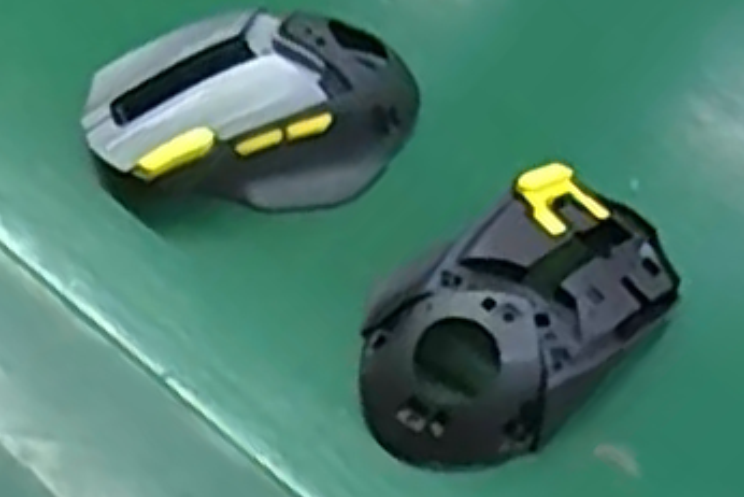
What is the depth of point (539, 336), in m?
0.406
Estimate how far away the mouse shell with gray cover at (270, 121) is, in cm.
46.9
